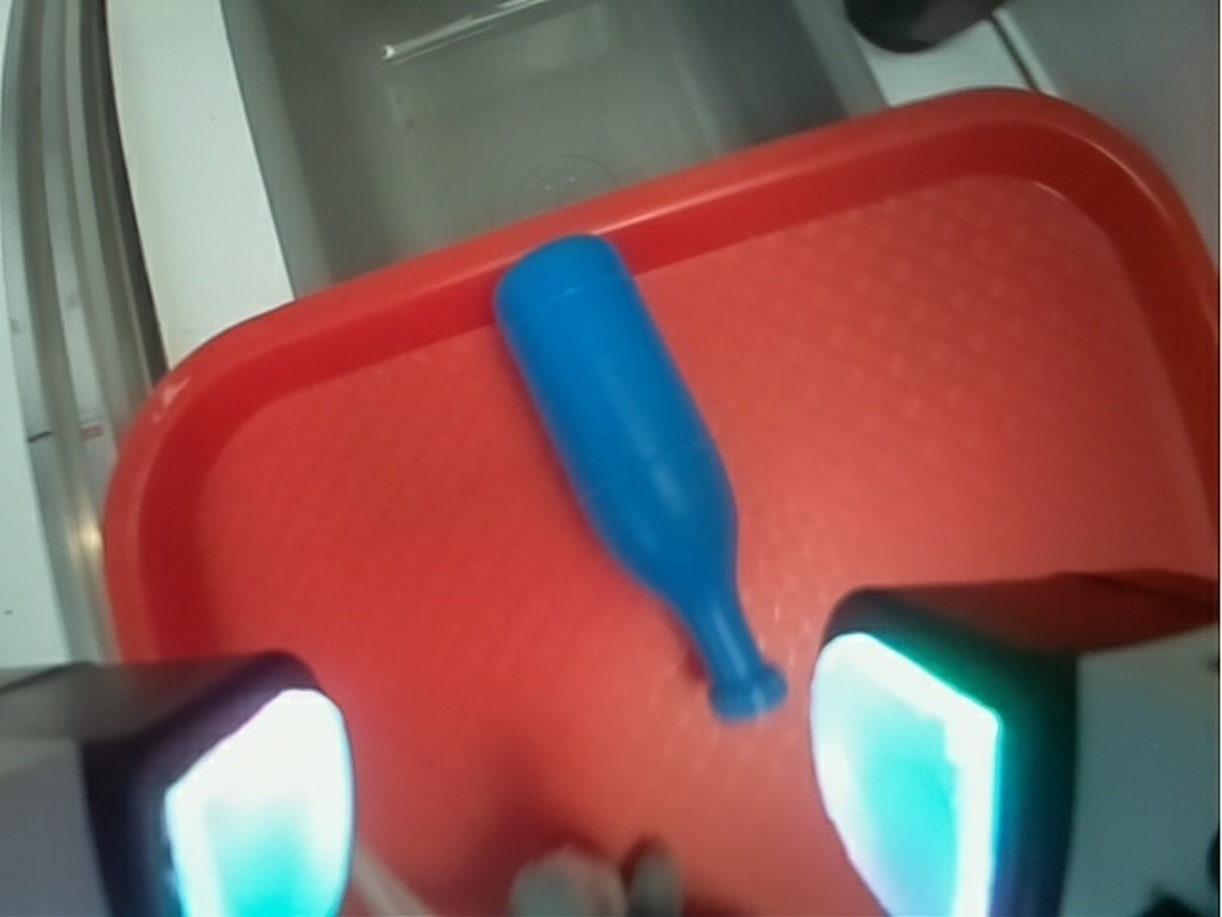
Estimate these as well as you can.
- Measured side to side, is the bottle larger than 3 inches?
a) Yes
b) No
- b) No
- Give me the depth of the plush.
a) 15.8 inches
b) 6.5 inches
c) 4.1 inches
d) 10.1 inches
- c) 4.1 inches
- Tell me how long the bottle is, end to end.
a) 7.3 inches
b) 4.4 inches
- b) 4.4 inches
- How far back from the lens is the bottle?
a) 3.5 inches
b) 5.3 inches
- b) 5.3 inches
